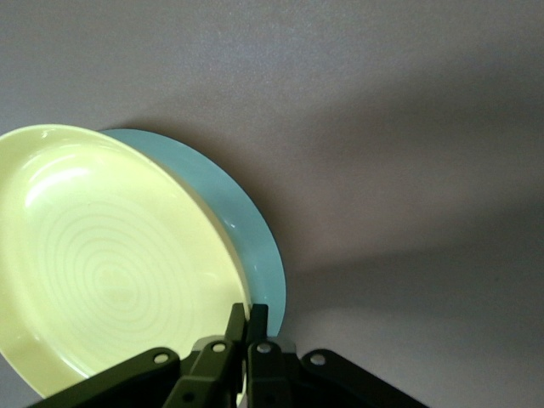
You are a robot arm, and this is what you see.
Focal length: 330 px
<question>Work out whether the spot at (x=139, y=70) or the spot at (x=104, y=352) is the more distant one.
[A] the spot at (x=104, y=352)
[B] the spot at (x=139, y=70)</question>
<answer>[A]</answer>
<question>How far is the spot at (x=104, y=352) to the spot at (x=395, y=120)?
[A] 22.2 centimeters
[B] 36.5 centimeters
[C] 60.0 centimeters
[D] 98.5 centimeters</question>
<answer>[A]</answer>
<question>Is the spot at (x=191, y=318) nearer the camera than the spot at (x=420, y=110), or is it the reverse?
[A] the spot at (x=420, y=110)
[B] the spot at (x=191, y=318)</question>
<answer>[A]</answer>
<question>checking depth order, the spot at (x=395, y=120) or the spot at (x=437, y=390) nearer the camera?
[A] the spot at (x=437, y=390)
[B] the spot at (x=395, y=120)</question>
<answer>[B]</answer>
